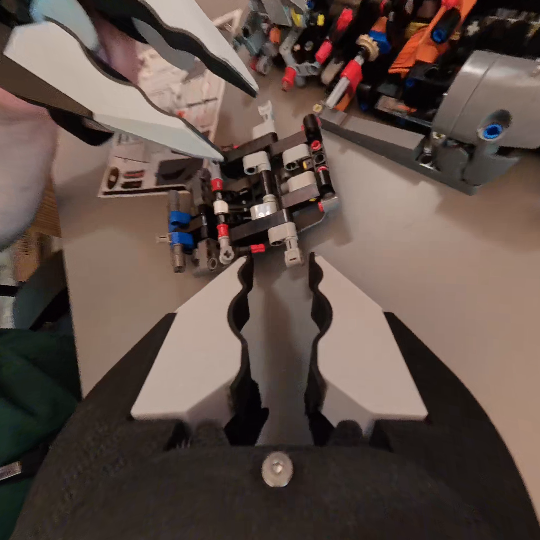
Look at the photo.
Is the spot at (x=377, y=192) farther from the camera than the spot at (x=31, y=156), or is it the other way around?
spot at (x=31, y=156)

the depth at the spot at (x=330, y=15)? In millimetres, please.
139

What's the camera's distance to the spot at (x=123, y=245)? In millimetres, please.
260

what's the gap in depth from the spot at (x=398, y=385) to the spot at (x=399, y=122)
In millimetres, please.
76

